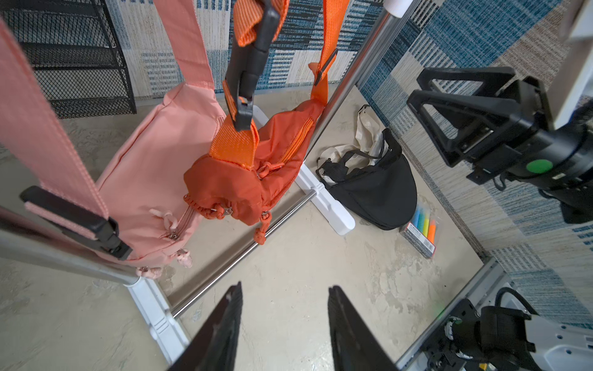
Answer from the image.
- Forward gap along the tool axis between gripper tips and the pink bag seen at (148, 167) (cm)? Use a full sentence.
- The remaining forward travel before the fingers are even with the pink bag seen at (148, 167) is 21.8 cm.
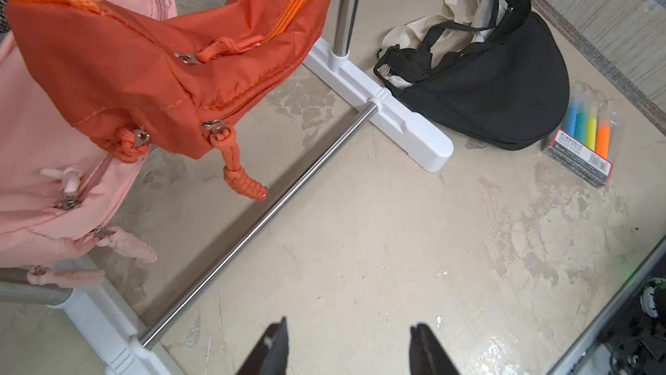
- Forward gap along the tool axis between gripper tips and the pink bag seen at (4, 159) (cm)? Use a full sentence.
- The remaining forward travel before the fingers are even with the pink bag seen at (4, 159) is 15.5 cm.
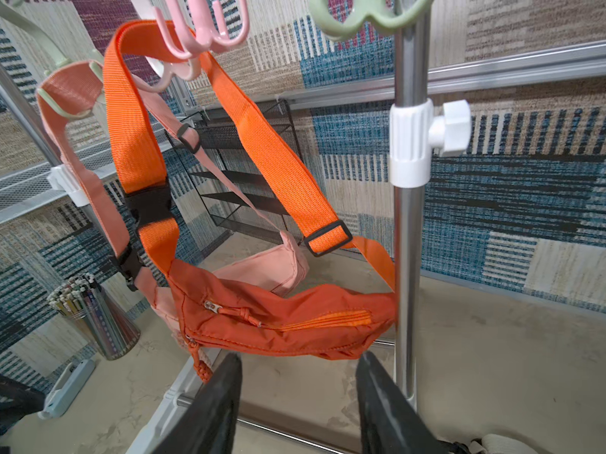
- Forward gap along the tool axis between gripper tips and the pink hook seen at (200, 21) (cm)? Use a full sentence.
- The remaining forward travel before the fingers are even with the pink hook seen at (200, 21) is 14.8 cm.
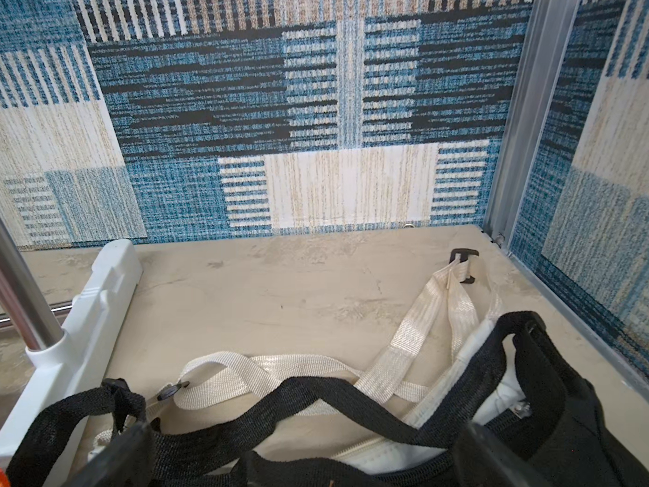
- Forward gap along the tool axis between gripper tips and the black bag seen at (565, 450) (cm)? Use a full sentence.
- The remaining forward travel before the fingers are even with the black bag seen at (565, 450) is 3.6 cm.
